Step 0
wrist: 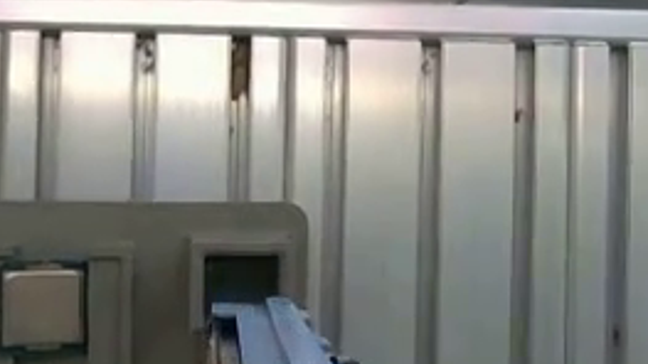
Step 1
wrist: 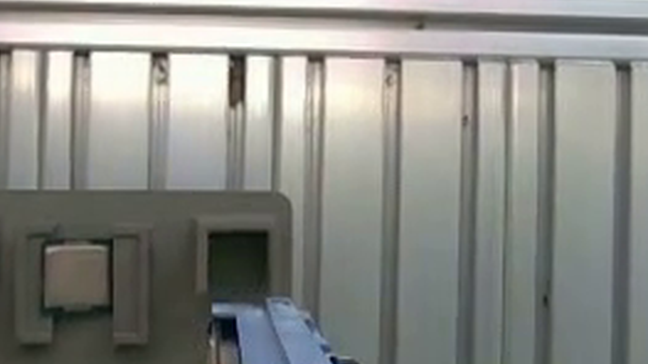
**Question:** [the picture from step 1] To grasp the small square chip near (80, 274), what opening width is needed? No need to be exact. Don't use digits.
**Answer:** Three centimetres

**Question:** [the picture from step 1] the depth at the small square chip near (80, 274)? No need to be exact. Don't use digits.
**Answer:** Forty-eight centimetres

